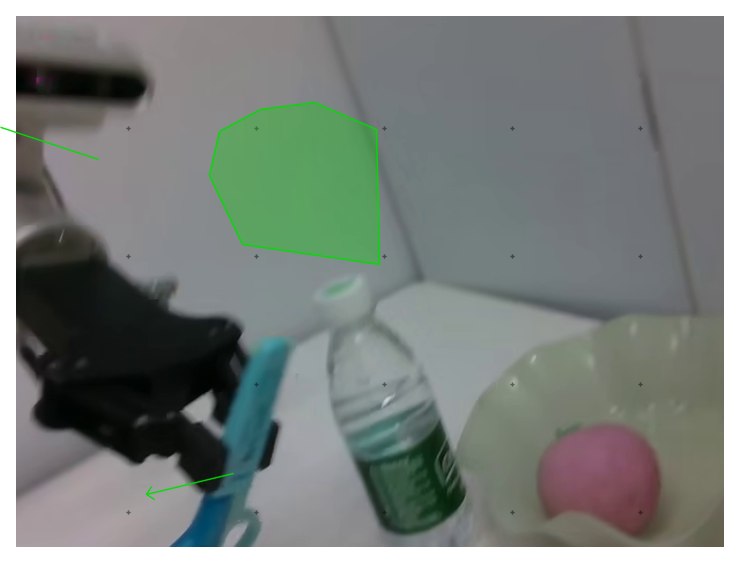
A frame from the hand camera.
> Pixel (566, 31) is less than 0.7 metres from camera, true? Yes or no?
Yes.
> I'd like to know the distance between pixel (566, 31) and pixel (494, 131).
roughly 0.135 metres
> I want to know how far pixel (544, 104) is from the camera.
Depth: 0.592 metres.
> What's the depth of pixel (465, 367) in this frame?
That's 0.647 metres.
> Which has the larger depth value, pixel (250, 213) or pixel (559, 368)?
Pixel (250, 213) is the more distant one.
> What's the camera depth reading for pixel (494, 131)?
0.660 metres.
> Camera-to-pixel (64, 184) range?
Estimated at 0.740 metres.
